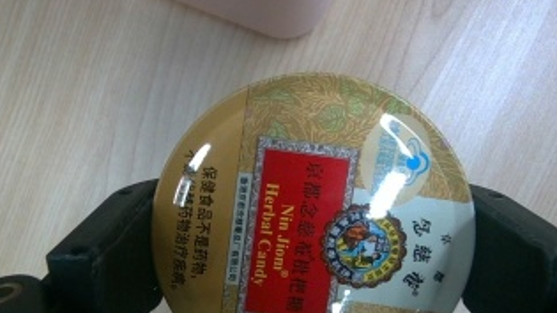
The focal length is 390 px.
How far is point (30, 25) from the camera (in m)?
0.209
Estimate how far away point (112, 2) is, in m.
0.202
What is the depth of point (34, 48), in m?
0.210
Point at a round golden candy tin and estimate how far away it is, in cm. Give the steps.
Location: (313, 223)
Opposite edges: (154, 232), (473, 232)
Span in the image = 473 - 154 = 319 px
Real span ≈ 6.9 cm
Distance from the camera = focal length · real span / span in the image = 390 · 6.9 / 319 = 8.4 cm
